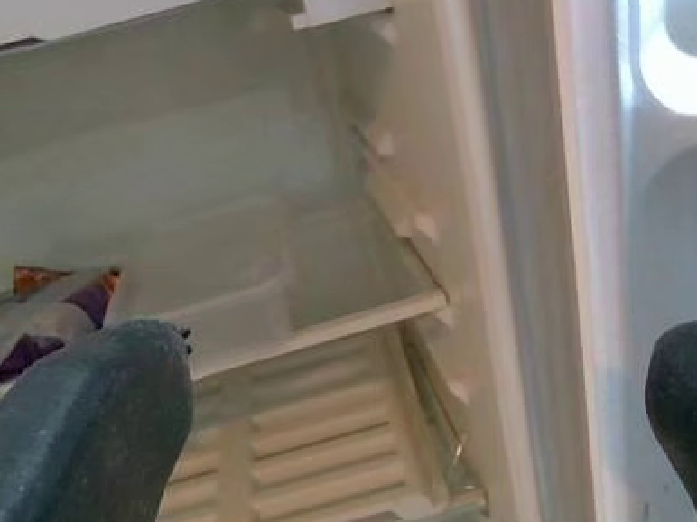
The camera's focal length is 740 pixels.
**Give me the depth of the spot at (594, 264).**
21.0cm

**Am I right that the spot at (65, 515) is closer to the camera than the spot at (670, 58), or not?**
Yes

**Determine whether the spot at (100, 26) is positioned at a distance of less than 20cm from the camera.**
No

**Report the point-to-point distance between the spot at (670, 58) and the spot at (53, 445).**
17.6cm

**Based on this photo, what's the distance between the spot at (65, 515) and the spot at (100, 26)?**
35.6cm

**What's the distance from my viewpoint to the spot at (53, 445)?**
6.5cm

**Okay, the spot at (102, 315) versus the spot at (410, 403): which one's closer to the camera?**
The spot at (102, 315)

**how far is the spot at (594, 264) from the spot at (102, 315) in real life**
38.5cm

